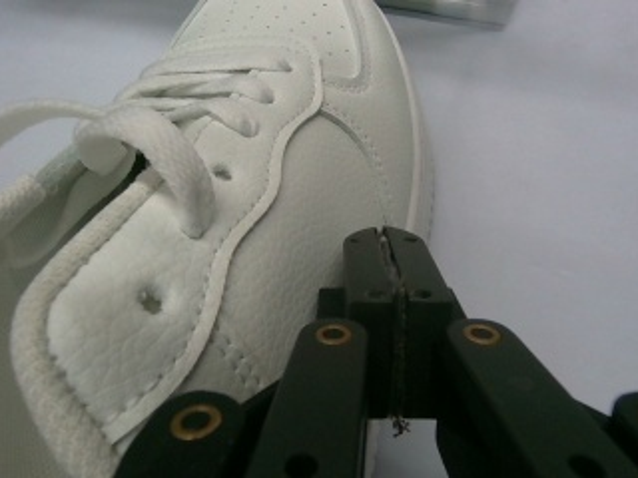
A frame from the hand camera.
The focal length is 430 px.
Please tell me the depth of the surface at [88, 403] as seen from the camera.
7.4 centimetres
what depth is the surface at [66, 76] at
26.3 centimetres
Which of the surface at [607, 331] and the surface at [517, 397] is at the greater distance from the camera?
the surface at [607, 331]
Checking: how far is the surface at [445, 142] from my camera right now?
17.8 centimetres
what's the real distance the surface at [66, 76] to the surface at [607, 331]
30.2 centimetres
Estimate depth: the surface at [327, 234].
10.9 centimetres
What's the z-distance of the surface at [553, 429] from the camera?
5.1 centimetres
